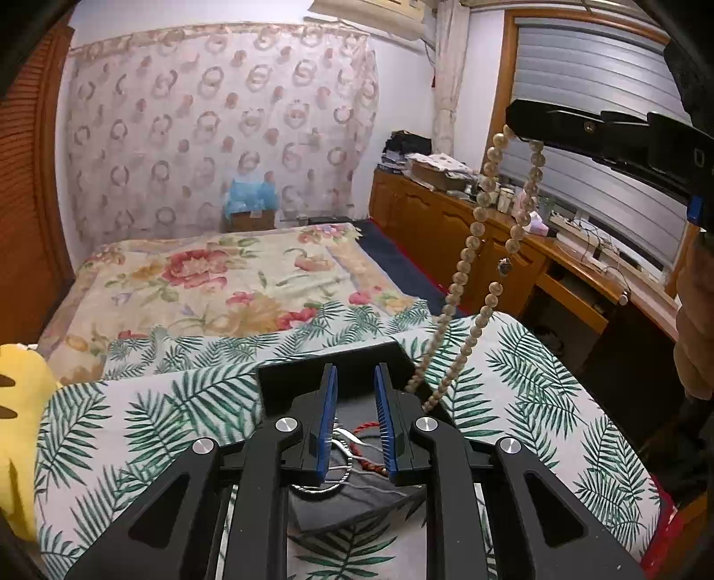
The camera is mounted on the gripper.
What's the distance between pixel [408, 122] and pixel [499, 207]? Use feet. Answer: It comes to 3.6 ft.
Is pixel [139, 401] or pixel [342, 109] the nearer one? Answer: The nearer one is pixel [139, 401].
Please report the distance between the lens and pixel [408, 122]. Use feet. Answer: The depth is 6.2 ft.
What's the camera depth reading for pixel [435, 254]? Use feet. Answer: It's 5.5 ft away.
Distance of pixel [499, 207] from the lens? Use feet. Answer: Depth: 4.8 ft.
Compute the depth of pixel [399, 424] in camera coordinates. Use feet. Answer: The depth is 0.3 ft.
